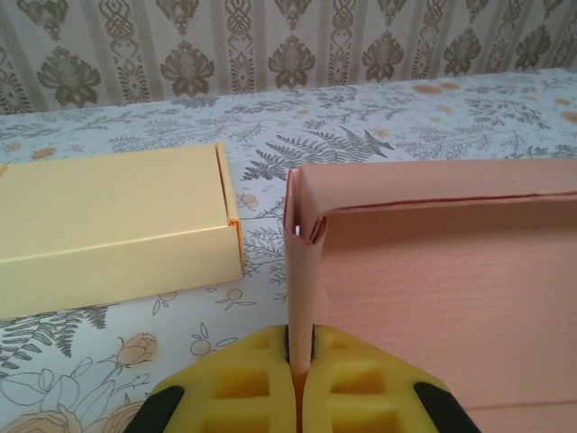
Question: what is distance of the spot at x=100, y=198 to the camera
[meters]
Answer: 0.209 meters

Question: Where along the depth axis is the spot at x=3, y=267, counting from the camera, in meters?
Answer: 0.169 meters

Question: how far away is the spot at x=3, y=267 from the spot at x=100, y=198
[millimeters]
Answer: 59 millimeters

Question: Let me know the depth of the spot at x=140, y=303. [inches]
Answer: 7.9 inches

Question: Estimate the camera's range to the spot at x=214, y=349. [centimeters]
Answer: 18.0 centimeters

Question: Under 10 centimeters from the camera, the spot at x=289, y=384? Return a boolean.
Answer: True

